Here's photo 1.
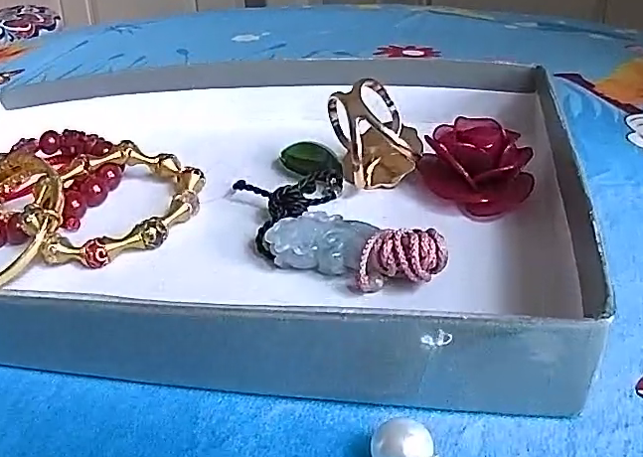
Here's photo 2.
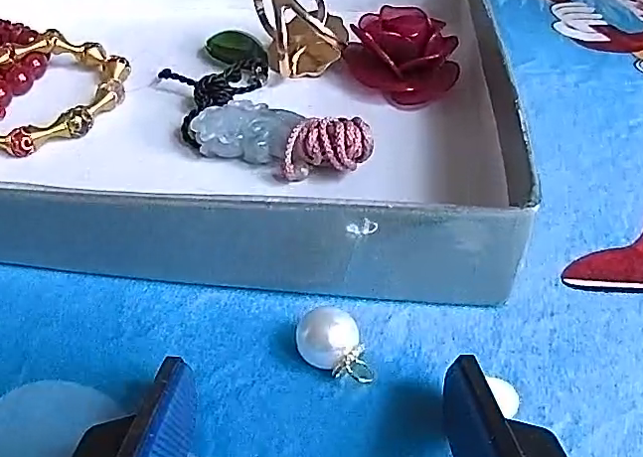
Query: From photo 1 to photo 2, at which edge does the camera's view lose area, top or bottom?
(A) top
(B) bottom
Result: A
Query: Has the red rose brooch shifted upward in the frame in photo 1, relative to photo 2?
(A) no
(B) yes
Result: A
